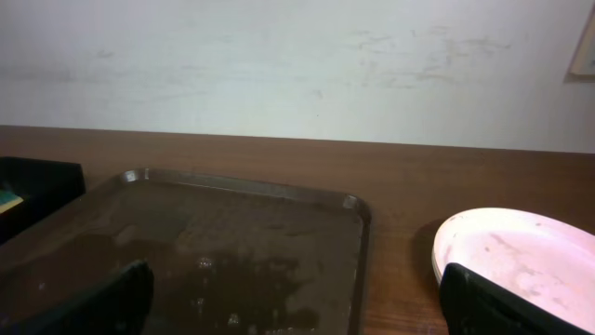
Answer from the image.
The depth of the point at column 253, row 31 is 0.535 m.
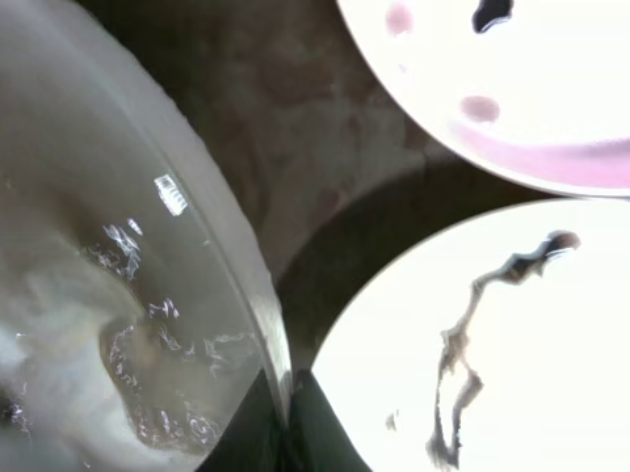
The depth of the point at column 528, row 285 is 0.163 m.
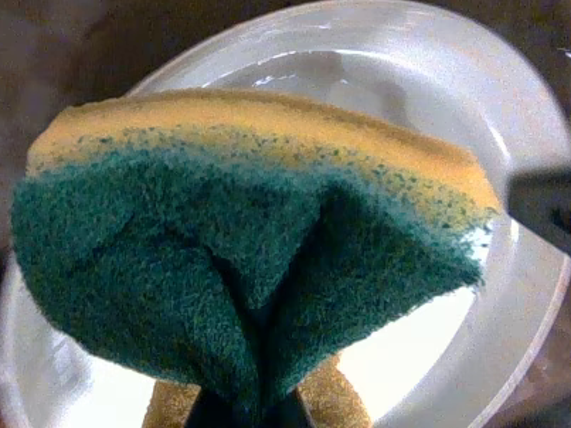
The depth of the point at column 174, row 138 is 0.071 m.
